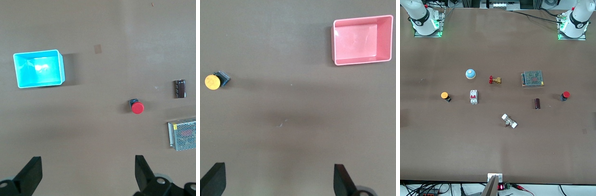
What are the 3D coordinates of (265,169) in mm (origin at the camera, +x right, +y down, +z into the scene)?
(-112, 248, 626)

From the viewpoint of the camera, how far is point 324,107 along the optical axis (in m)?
0.57

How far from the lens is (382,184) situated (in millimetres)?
651

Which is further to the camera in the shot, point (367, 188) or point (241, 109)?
point (367, 188)

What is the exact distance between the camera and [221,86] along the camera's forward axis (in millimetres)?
514

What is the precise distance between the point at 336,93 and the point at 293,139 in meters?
0.20

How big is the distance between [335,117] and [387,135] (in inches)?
7.32

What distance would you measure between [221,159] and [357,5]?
2.068 feet

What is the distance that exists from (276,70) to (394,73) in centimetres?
35.0

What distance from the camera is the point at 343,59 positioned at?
0.53 m

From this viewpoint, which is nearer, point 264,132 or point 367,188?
point 264,132

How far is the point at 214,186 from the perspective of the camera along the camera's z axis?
0.405ft

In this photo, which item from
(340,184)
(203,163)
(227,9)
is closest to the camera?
(340,184)

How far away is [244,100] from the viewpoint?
0.56 m

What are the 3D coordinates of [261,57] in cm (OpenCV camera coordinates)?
(-10.6, -11.7, 53.2)

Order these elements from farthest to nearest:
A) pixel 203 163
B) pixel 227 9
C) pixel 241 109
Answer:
pixel 203 163, pixel 241 109, pixel 227 9

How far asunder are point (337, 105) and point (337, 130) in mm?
84

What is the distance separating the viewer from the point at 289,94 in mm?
561

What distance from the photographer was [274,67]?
540mm

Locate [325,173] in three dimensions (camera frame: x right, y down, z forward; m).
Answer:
(0.095, 0.261, 0.634)

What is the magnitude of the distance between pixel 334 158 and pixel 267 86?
327 millimetres

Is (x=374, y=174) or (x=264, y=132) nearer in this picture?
(x=264, y=132)

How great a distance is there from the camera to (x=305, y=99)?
567 millimetres
